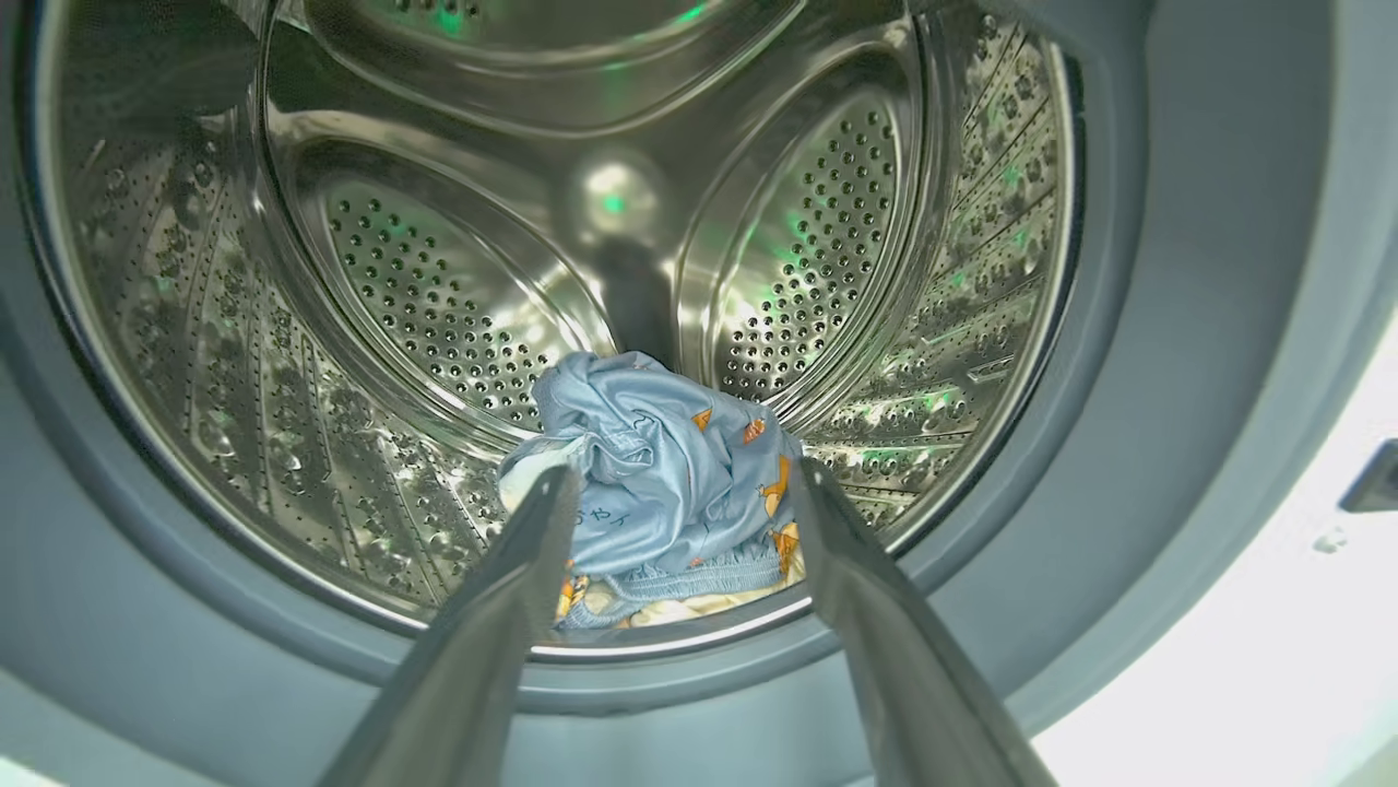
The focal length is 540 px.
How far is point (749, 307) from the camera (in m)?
0.449
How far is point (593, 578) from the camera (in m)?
0.286
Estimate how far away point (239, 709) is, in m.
0.151
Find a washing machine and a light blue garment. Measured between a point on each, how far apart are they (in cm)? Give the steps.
Washing machine: at (842, 140), depth ≈ 40.6 cm
Light blue garment: at (677, 473), depth ≈ 28.5 cm
Difference across the image ≈ 26.2 cm
Depth difference = 40.6 - 28.5 = 12.1 cm
Straight-line distance = sqrt(difference across the image^2 + depth difference^2) = sqrt(26.2^2 + 12.1^2) = 28.9 cm
